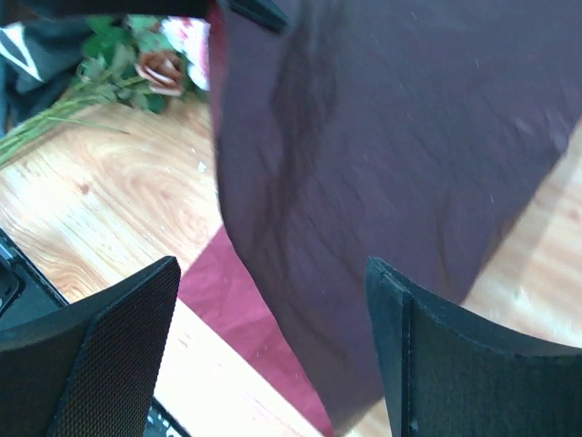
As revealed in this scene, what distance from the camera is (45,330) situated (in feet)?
0.26

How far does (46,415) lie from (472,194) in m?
0.36

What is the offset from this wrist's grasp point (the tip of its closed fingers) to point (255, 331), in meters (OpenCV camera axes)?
(-0.028, 0.094, 0.239)

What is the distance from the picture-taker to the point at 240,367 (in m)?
0.38

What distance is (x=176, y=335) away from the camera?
1.353ft

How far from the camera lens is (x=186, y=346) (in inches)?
15.96

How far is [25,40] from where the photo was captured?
1.710 ft

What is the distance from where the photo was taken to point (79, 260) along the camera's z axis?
0.48m

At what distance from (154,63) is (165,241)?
196 millimetres

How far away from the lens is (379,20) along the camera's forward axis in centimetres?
42.4

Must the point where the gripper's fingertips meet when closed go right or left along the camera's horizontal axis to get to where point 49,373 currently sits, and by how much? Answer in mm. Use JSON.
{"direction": "left", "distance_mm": 35}

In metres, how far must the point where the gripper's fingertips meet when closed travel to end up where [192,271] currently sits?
0.30

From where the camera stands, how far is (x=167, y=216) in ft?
1.51

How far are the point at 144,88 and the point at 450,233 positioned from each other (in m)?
0.37

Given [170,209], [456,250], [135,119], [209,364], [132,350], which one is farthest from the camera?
[135,119]

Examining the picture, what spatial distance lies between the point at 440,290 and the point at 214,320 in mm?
224

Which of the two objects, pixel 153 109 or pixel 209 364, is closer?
pixel 209 364

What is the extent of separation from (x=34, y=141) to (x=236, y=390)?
0.47m

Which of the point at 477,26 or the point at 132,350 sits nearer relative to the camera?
the point at 132,350

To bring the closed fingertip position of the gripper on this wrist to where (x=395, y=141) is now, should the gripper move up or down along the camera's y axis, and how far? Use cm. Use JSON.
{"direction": "up", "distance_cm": 9.5}

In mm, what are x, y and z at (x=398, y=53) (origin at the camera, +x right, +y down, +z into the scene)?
(114, -175, 412)

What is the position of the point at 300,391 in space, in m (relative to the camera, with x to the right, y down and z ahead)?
(0.009, 0.160, 0.360)

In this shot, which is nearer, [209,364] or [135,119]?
[209,364]

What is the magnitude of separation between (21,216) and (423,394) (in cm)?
60.1

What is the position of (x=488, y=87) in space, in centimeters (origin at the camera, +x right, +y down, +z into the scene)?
(19.4, -12.8, 38.2)

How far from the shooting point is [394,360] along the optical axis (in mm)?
109

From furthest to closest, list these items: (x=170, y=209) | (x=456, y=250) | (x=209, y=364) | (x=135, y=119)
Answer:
(x=135, y=119) > (x=170, y=209) > (x=209, y=364) > (x=456, y=250)
